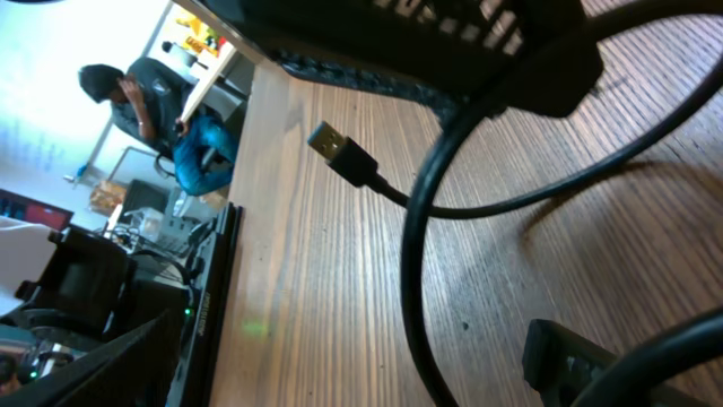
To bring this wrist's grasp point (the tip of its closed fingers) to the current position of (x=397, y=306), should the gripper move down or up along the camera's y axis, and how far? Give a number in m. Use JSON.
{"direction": "down", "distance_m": 0.025}

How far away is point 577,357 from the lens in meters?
0.076

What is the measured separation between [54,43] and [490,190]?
3.155 meters

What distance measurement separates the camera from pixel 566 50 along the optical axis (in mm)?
77

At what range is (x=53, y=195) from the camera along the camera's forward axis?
10.662 feet

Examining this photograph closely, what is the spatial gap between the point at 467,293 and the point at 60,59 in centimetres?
321.6

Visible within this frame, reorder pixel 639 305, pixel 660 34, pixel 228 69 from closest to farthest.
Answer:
1. pixel 639 305
2. pixel 660 34
3. pixel 228 69

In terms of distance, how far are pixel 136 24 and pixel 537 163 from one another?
2835 millimetres

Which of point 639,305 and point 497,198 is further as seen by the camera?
point 497,198

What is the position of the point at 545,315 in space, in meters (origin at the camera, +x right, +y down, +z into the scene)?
(0.077, 0.047, 0.149)

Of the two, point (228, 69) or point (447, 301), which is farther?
point (228, 69)

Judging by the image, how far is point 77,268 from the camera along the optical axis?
0.304 meters

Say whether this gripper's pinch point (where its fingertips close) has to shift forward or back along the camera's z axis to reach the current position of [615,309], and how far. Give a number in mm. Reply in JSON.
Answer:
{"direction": "forward", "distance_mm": 37}

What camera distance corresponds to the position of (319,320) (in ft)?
0.848

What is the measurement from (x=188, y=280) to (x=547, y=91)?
1.385 feet

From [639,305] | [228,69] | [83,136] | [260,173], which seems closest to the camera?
[639,305]

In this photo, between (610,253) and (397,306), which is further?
(397,306)

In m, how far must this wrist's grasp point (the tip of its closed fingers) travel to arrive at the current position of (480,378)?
0.093

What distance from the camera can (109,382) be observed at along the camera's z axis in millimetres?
69

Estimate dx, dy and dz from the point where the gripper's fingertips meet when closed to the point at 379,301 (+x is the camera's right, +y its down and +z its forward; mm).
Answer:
(13, 25, 128)

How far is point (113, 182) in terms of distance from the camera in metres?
3.170

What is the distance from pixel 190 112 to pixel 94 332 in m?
2.022

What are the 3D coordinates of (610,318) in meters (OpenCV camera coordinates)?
(0.092, 0.042, 0.132)

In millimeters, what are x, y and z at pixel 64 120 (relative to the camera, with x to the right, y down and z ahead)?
(-2253, -631, 2788)

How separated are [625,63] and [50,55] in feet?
10.722

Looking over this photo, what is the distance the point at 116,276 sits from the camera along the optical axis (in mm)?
331

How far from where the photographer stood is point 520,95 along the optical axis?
7.9cm
